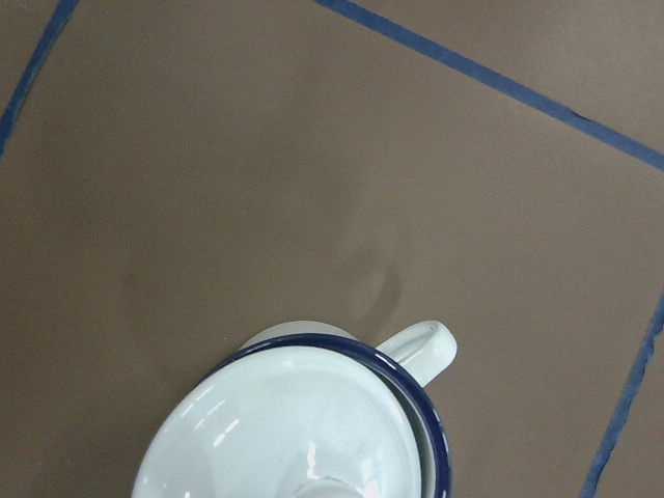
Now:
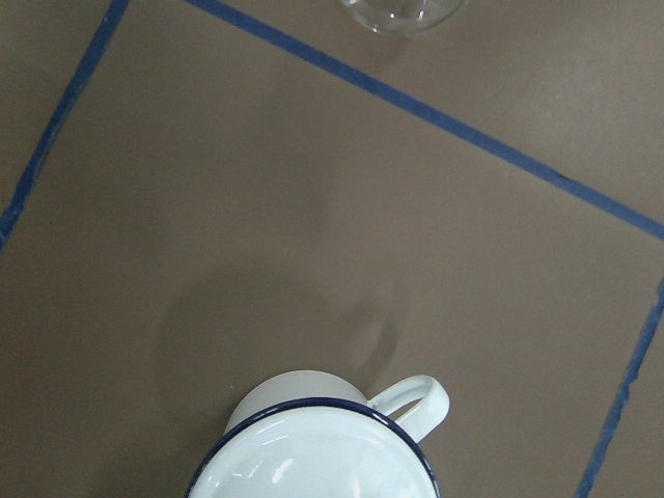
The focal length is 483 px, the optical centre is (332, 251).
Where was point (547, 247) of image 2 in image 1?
[562, 191]
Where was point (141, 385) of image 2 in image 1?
[130, 337]
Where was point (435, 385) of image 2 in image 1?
[440, 328]
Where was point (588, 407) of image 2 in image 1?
[609, 362]
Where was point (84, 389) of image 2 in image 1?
[70, 341]
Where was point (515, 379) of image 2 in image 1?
[528, 332]
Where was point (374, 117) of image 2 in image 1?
[374, 54]
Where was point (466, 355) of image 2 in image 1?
[475, 306]
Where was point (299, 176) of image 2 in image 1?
[295, 117]
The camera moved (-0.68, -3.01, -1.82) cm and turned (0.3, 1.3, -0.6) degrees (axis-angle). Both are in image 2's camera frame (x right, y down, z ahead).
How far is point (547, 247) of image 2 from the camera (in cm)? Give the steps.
Match in image 1: (562, 191)
Lens distortion: small
Corrected for the turn = (562, 191) rotated by (-0.3, -1.3, 0.6) degrees = (549, 197)
Disparity in y = 197 − 247 = -50 px
Pixels from centre = 197 − 251 = -54 px
Depth = (focal length × move down − pixels from centre × move ahead) / disparity = (483 × (-3.01) − (-54) × (-1.82)) / (-50) = (-1453.83 − 98.28) / (-50) = -1552.11 / (-50) = 31.0 cm
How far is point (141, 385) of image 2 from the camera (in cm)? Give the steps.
Match in image 1: (130, 337)
Lens distortion: small
Corrected for the turn = (130, 337) rotated by (-0.3, -1.3, 0.6) degrees = (116, 338)
Disparity in y = 338 − 385 = -47 px
Pixels from centre = 338 − 251 = 87 px
Depth = (focal length × move down − pixels from centre × move ahead) / disparity = (483 × (-3.01) − 87 × (-1.82)) / (-47) = (-1453.83 − (-158.34)) / (-47) = -1295.49 / (-47) = 27.6 cm
